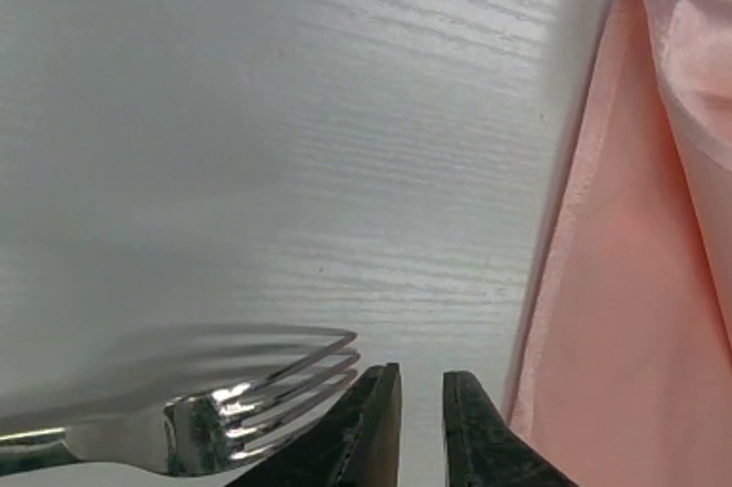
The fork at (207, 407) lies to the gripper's left.
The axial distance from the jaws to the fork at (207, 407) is 2 cm.
